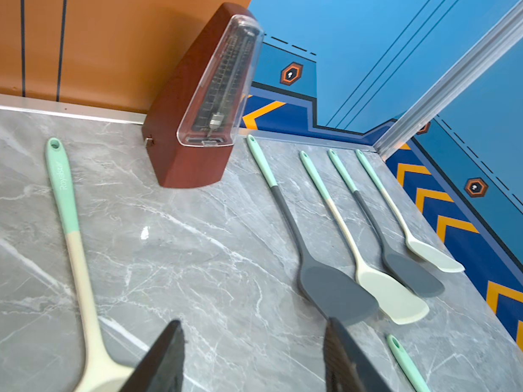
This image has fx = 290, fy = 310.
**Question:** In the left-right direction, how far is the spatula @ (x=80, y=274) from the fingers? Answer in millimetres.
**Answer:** left 154 millimetres

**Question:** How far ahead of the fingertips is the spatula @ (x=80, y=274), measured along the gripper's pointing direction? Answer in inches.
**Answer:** 4.8 inches

